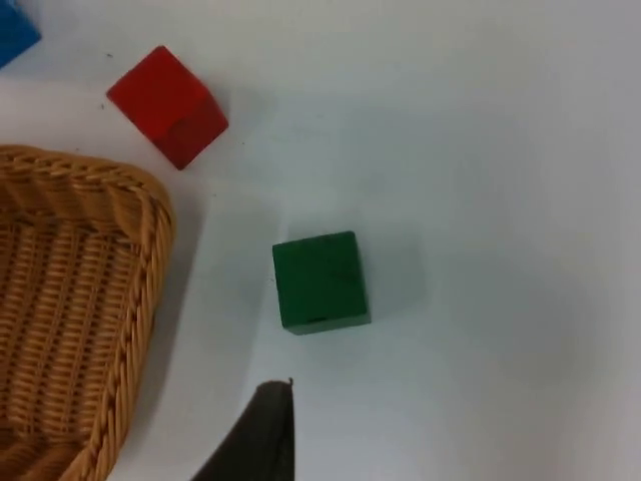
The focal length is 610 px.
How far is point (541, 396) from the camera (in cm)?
35.9
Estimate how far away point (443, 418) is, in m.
0.362
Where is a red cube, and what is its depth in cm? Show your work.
Location: (167, 105)
Edge pixels: (142, 133), (198, 79)
Size in pixels = √((198 - 142)² + (133 - 79)²) = 78 px
Real size ≈ 4.8 cm
Depth = focal length · real size / size in pixels = 610 · 4.8 / 78 = 37.5 cm
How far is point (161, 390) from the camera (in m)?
0.386
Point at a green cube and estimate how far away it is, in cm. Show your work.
Location: (321, 282)
Edge pixels: (278, 290), (364, 276)
Size in pixels = √((364 - 278)² + (290 - 276)²) = 87 px
Real size ≈ 4.9 cm
Depth = focal length · real size / size in pixels = 610 · 4.9 / 87 = 34.4 cm
